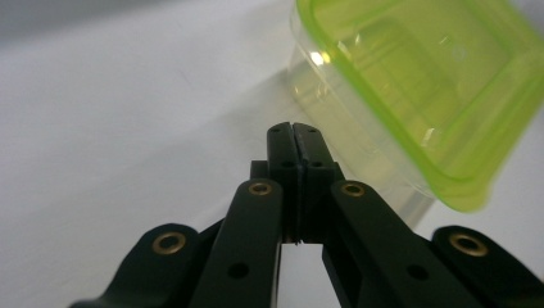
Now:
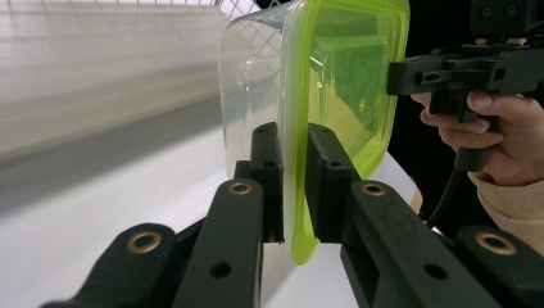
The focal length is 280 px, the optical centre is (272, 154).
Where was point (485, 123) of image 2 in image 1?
out of view
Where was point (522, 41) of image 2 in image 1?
out of view
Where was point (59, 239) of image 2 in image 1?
[155, 48]
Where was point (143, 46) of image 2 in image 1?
out of view
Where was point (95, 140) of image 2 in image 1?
out of view
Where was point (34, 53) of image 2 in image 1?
out of view
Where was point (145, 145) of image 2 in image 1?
out of view
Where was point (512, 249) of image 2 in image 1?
on the gripper
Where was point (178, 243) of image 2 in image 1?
on the gripper
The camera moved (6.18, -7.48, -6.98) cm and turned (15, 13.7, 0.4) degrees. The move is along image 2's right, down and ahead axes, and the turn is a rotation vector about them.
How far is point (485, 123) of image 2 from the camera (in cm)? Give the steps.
Match in image 1: out of view, so can't triangulate
Depth by eye ≈ 22.4 cm
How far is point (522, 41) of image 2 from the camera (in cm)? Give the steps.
Match in image 1: out of view, so can't triangulate
Depth by eye ≈ 21.2 cm
